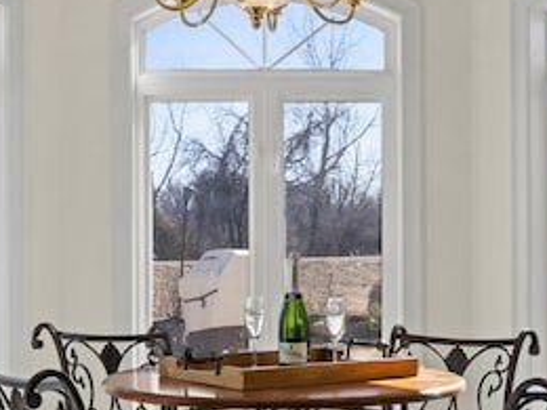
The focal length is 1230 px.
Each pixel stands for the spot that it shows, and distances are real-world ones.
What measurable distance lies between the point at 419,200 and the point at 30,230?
5.03 feet

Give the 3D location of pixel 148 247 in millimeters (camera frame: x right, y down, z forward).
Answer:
(-511, 172, 5006)

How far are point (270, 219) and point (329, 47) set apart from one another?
747 mm

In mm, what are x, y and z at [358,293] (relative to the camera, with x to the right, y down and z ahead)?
(348, 361, 5004)

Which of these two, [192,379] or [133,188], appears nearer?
[192,379]

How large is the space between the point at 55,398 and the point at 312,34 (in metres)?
1.79

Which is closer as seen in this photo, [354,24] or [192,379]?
[192,379]

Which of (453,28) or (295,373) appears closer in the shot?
(295,373)

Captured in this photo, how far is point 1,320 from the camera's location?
187 inches

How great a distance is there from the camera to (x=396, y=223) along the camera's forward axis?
497 cm

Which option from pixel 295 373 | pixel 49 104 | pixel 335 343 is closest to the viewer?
pixel 295 373

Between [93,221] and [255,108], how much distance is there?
2.63 ft

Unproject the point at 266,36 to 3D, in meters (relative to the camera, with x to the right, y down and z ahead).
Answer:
(-0.03, -0.69, 5.04)

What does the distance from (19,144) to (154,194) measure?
596mm

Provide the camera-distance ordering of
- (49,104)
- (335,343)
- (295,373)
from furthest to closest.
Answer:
1. (49,104)
2. (335,343)
3. (295,373)

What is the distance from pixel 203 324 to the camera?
5002 mm

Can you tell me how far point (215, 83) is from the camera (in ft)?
16.4

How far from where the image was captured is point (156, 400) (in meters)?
2.95

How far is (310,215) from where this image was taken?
5023 mm

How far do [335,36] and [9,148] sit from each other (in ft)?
4.56

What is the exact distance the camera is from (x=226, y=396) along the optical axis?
9.69ft

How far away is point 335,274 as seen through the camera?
16.4 feet

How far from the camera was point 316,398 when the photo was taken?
287cm
